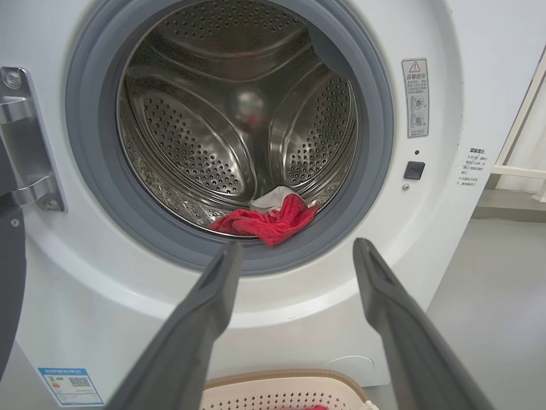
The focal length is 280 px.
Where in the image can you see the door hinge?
[20, 142]

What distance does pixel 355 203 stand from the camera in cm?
34.6

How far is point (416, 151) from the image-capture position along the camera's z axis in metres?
0.318

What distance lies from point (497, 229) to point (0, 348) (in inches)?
65.48

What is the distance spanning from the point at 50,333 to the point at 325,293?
0.381 m

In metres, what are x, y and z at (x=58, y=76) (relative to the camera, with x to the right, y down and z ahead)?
(-0.194, -0.117, 0.274)

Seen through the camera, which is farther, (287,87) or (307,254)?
(287,87)

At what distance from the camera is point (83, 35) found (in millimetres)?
259

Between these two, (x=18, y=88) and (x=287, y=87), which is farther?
(x=287, y=87)

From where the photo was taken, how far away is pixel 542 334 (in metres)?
0.667

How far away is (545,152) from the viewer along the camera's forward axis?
1347 millimetres

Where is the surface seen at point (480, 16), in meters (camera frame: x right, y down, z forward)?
(0.195, -0.179, 0.241)

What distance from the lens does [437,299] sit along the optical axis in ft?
2.564

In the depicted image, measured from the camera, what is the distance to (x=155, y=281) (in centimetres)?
38.3

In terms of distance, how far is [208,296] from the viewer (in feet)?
0.268

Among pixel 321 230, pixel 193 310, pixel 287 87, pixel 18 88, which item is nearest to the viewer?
pixel 193 310

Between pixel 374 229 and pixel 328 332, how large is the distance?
7.38 inches

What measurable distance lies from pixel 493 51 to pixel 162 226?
0.424m
